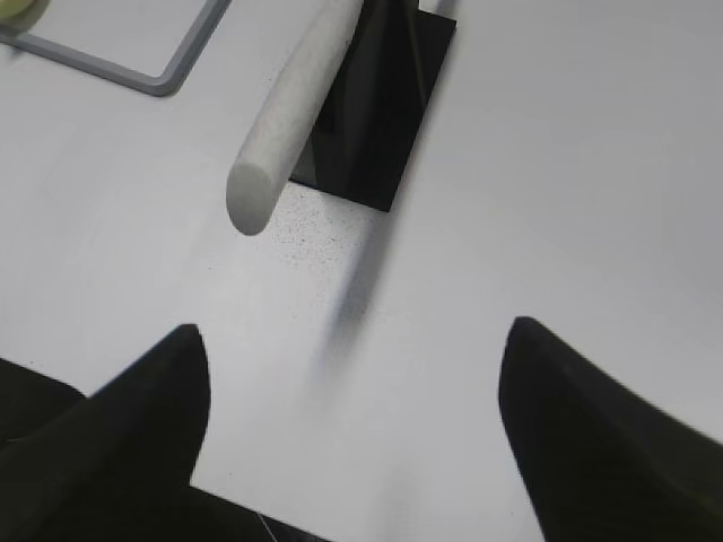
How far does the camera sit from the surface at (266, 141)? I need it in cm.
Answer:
It's about 19.9 centimeters away.
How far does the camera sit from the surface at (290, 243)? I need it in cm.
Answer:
It's about 34.4 centimeters away.
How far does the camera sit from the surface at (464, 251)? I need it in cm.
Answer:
It's about 34.4 centimeters away.
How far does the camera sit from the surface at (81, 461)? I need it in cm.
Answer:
It's about 7.2 centimeters away.
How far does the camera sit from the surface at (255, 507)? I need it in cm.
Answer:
It's about 29.6 centimeters away.
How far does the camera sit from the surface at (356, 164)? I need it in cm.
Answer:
It's about 35.0 centimeters away.
